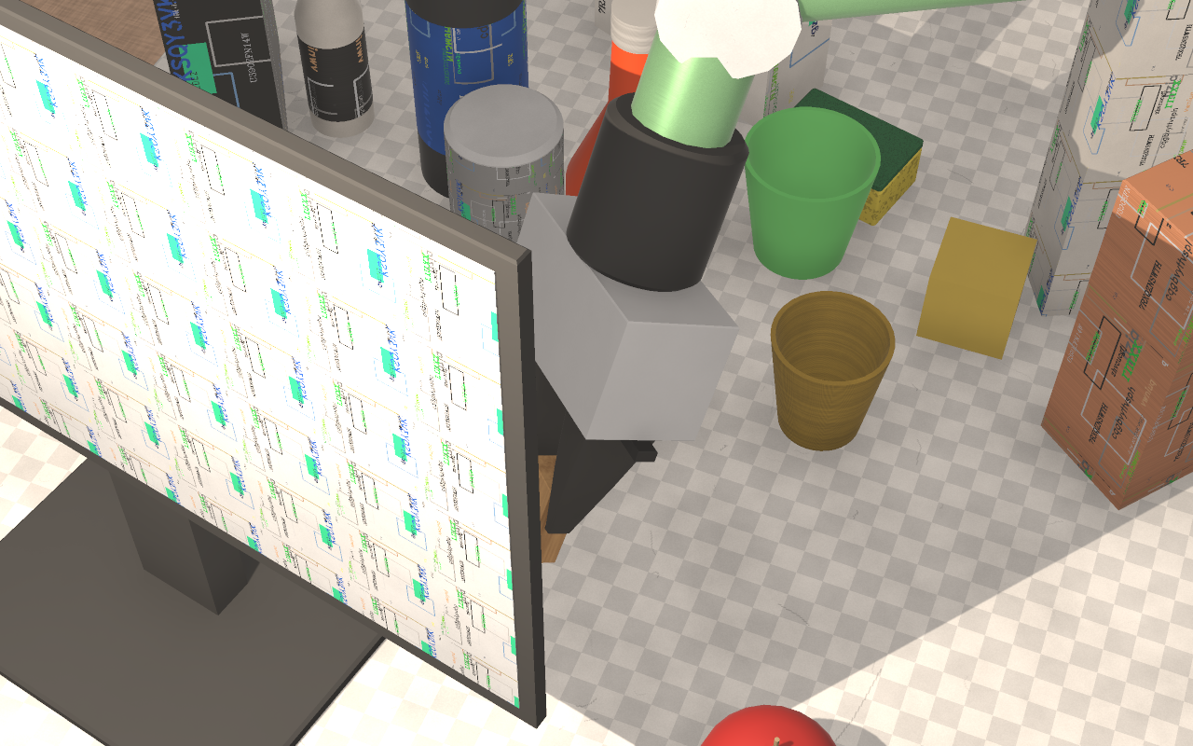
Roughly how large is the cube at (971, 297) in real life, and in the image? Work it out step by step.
Real span ≈ 7.8 cm
Opposite edges: (957, 347), (992, 227)
Span in the image = √((992 − 957)² + (347 − 227)²) = 125 px
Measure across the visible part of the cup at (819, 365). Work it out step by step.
Real span ≈ 9.3 cm
Opposite edges: (787, 437), (852, 295)
Span in the image = √((852 − 787)² + (437 − 295)²) = 156 px
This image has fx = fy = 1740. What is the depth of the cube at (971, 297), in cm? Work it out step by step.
Distance from the camera = focal length × real span / span in the image = 1740 × 7.8 / 125 = 108.6 cm
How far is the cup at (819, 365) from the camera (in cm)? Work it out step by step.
Distance from the camera = focal length × real span / span in the image = 1740 × 9.3 / 156 = 103.7 cm
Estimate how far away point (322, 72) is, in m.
1.171
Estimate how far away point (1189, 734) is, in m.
0.927
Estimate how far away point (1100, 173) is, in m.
1.017
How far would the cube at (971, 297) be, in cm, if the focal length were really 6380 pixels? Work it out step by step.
Distance from the camera = focal length × real span / span in the image = 6380 × 7.8 / 125 = 398.1 cm
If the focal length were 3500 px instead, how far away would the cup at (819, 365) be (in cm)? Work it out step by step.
Distance from the camera = focal length × real span / span in the image = 3500 × 9.3 / 156 = 208.7 cm
